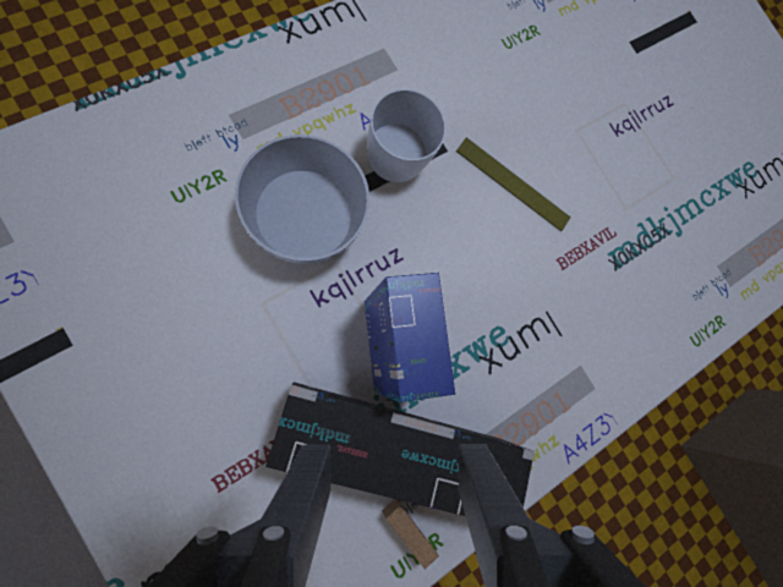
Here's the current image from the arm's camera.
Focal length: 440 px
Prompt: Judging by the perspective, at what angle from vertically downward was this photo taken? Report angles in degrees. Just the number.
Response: 14

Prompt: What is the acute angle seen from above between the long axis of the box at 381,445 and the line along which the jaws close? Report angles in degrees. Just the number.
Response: 16

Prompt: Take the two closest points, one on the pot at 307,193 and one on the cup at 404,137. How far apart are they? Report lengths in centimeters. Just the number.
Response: 2.4

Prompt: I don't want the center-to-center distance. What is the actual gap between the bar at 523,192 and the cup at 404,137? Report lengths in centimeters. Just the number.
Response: 3.4

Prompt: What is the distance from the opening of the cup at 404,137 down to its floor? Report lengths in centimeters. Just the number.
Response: 5.1

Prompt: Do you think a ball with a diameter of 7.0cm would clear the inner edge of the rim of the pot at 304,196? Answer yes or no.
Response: yes

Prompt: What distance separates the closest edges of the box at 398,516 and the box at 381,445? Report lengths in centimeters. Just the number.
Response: 1.3

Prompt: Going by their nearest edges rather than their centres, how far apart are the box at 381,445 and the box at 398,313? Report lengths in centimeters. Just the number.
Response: 1.0

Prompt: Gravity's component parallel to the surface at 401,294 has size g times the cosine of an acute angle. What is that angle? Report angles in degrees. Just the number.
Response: 90

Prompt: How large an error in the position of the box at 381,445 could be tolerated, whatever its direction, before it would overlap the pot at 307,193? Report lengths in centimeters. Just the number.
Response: 10.0

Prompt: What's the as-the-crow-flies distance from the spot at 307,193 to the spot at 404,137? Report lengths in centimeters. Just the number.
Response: 11.3

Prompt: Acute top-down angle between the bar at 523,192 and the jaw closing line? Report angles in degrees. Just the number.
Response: 35

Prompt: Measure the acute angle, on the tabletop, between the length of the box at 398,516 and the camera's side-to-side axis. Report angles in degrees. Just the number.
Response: 52

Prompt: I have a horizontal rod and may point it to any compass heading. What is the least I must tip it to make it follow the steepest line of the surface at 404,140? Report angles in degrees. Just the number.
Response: 0

